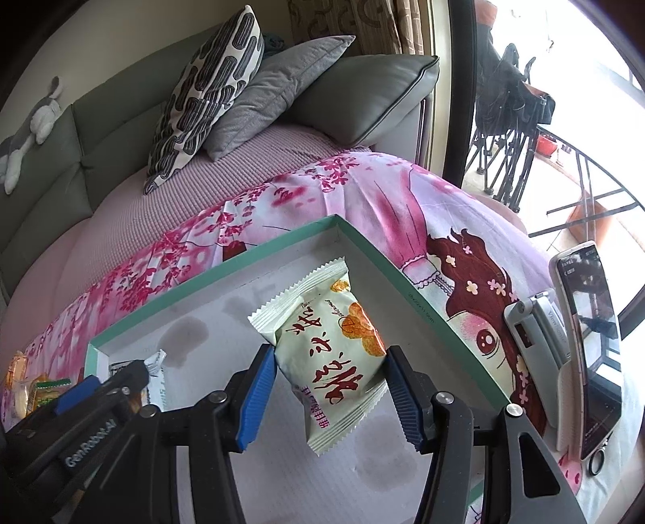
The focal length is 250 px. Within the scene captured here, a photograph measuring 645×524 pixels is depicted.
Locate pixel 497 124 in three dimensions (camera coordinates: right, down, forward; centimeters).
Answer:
(77.0, -72.1, 74.4)

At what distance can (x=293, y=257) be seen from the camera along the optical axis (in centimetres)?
22.3

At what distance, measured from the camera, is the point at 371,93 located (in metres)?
0.356

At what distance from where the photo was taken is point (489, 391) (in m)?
0.113

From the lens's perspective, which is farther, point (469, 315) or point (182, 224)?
point (182, 224)

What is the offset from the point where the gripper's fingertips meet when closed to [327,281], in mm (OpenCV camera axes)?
(-1, -38, 0)

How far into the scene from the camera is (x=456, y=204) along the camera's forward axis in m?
0.248

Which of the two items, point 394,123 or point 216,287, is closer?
point 216,287

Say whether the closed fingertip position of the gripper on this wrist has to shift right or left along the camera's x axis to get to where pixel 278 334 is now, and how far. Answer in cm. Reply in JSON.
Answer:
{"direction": "left", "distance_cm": 2.4}

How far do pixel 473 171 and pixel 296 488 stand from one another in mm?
1485

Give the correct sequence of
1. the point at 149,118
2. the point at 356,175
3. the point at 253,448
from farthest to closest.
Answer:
the point at 149,118 > the point at 356,175 > the point at 253,448

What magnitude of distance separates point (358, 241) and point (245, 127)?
1.229ft

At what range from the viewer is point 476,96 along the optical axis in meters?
0.579

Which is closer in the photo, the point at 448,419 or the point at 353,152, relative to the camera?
the point at 448,419

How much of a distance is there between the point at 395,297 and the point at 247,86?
49.6 cm

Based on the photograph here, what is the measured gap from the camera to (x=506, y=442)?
0.046 metres

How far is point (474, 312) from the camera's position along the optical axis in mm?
168

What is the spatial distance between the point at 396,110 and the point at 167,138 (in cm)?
44.6

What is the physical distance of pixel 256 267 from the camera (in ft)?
0.695

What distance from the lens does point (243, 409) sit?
6.9 cm

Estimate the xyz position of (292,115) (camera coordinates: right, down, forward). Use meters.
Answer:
(-0.078, -0.384, 0.465)

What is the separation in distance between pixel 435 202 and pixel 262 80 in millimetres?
423

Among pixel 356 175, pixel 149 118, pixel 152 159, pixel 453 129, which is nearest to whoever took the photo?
pixel 356 175

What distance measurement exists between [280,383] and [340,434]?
0.070 metres

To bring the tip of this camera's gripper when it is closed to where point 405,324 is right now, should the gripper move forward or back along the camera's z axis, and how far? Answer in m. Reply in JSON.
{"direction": "forward", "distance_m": 0.037}

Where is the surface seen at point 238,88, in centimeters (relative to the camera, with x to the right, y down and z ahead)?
(-16.8, -37.1, 33.8)

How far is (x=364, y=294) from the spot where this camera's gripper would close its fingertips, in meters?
0.073
